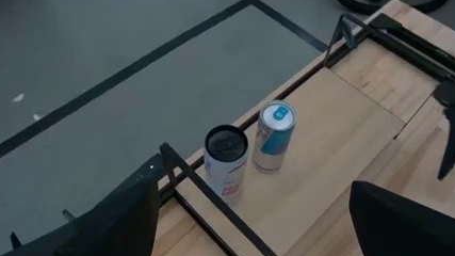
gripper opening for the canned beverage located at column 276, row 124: 49 millimeters.
